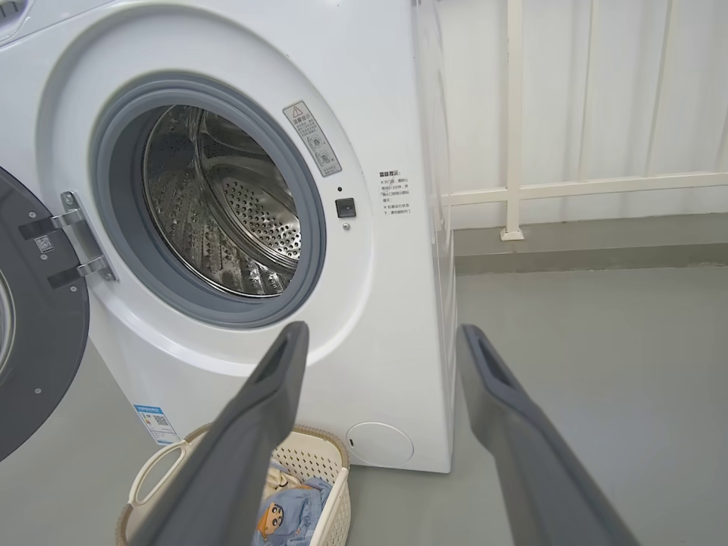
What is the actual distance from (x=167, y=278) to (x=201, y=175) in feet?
0.904

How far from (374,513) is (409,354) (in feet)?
0.919

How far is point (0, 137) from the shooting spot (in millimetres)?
464

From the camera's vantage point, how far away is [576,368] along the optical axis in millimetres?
763

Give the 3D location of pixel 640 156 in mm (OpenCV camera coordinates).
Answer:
(777, -328, 1004)

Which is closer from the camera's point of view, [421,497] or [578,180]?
[421,497]

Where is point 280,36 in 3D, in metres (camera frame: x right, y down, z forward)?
(-0.076, -0.216, 0.332)

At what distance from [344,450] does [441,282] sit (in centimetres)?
26.9

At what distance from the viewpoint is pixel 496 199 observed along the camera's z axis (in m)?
1.115

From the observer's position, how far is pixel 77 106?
43.7 cm

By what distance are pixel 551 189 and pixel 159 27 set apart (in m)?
1.031

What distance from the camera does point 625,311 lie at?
907 mm

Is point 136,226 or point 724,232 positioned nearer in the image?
point 136,226

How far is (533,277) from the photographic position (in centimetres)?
114.7

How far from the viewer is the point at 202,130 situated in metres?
0.702

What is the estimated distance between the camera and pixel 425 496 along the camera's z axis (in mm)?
570

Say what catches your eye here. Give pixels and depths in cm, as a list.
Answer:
- white railing (644, 183): 99.2 cm
- machine (378, 303): 44.4 cm

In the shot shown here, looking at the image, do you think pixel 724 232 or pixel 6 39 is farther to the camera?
pixel 724 232
